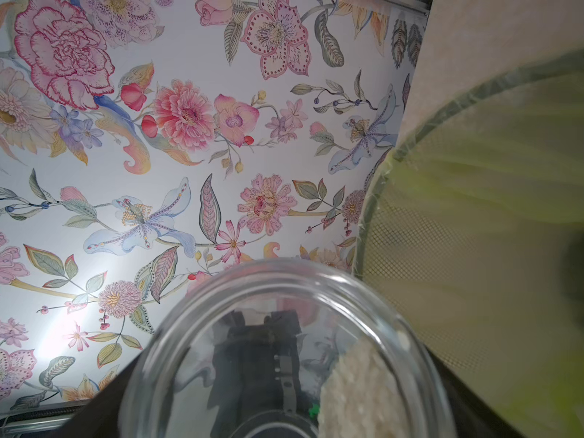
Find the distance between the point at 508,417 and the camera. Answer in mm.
Depth: 178 mm.
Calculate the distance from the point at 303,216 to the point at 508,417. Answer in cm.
My estimate is 51.1 cm.
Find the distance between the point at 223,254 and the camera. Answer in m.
0.636 m, roughly.
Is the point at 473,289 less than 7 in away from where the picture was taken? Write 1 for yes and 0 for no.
0
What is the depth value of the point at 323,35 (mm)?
About 520 mm from the camera.
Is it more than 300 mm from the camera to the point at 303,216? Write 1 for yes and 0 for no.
1
